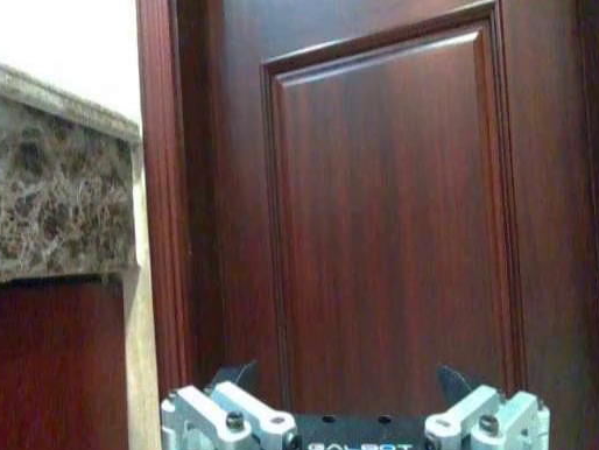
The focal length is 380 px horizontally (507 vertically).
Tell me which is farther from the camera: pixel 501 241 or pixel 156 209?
pixel 156 209

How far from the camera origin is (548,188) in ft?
1.949

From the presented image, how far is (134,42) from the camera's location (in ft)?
2.476

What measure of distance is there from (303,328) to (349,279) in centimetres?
11.8

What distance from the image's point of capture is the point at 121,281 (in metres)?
0.728

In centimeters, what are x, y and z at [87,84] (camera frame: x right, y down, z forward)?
(-34.6, -17.2, 65.8)

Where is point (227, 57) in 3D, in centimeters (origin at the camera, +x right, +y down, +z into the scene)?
(-14.6, -25.9, 80.8)

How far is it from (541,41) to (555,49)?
24mm

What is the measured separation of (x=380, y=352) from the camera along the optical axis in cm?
69.3

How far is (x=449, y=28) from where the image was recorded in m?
0.661

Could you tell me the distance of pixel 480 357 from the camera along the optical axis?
24.77 inches

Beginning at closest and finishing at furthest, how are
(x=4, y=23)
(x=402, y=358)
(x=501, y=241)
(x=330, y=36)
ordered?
(x=4, y=23)
(x=501, y=241)
(x=402, y=358)
(x=330, y=36)

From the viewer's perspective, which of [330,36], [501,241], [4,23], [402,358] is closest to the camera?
[4,23]

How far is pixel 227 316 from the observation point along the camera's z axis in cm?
78.7

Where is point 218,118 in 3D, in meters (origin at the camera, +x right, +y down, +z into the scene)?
(-0.166, -0.166, 0.811)

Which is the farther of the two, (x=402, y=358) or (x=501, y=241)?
(x=402, y=358)

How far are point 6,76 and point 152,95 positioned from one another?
24.5cm

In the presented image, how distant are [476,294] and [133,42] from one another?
2.370ft

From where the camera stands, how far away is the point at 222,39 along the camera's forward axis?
81.4cm

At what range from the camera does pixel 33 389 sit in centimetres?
56.9

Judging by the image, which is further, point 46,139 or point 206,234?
point 206,234

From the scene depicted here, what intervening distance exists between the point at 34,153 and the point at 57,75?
3.88 inches

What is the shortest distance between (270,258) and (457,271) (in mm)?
355
